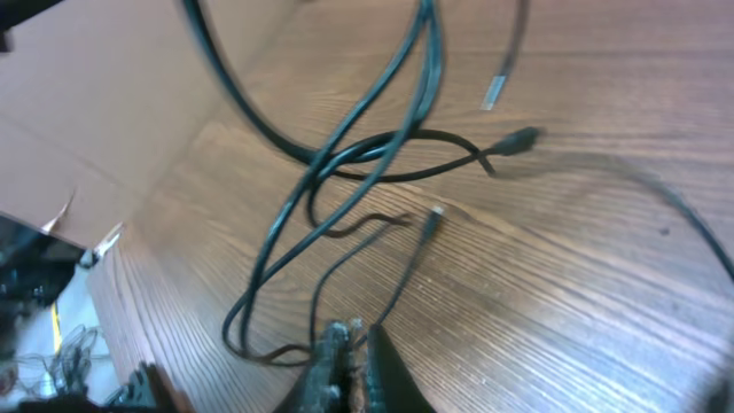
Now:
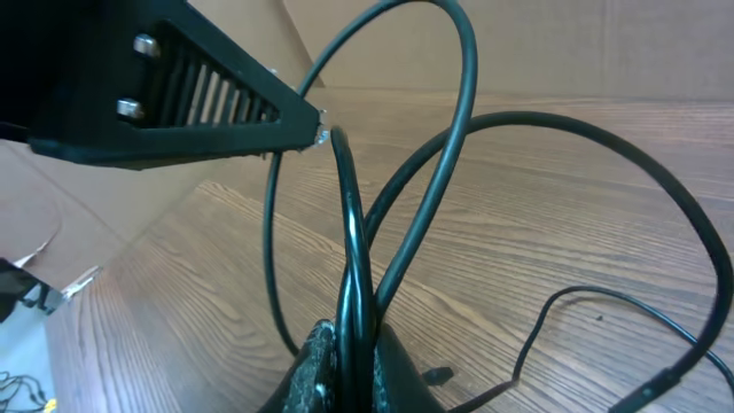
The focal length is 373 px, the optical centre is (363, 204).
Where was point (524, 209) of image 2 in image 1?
[549, 98]
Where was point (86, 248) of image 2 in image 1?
[105, 207]
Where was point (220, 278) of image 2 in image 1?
[234, 218]
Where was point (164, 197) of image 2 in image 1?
[170, 147]
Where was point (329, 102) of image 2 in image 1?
[321, 16]
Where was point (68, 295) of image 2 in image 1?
[101, 253]
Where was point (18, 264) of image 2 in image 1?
[46, 229]
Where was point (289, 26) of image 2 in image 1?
out of view
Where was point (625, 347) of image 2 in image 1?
[674, 235]
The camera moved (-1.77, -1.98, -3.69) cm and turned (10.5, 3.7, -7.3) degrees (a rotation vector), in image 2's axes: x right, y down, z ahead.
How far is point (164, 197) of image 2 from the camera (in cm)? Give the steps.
In image 1: (170, 147)
Lens distortion: small
With the camera's turn undone = (170, 147) rotated by (-10.5, -3.7, 7.3) degrees = (147, 189)
Shift in x = 147 - 164 = -17 px
Pixels from centre = 147 - 363 = -216 px
Depth = (focal length × move right - pixels from centre × move ahead) / shift = (373 × (-1.77) - (-216) × (-3.69)) / (-17) = (-660.21 - 797.04) / (-17) = -1457.25 / (-17) = 85.7 cm
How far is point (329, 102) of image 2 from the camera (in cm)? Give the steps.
In image 1: (321, 16)
Lens distortion: small
With the camera's turn undone = (321, 16) rotated by (-10.5, -3.7, 7.3) degrees = (319, 89)
Shift in y = 89 - 102 = -13 px
Pixels from centre = 89 - 204 = -115 px
Depth = (focal length × move down - pixels from centre × move ahead) / shift = (373 × (-1.98) - (-115) × (-3.69)) / (-13) = (-738.54 - 424.35) / (-13) = -1162.89 / (-13) = 89.5 cm
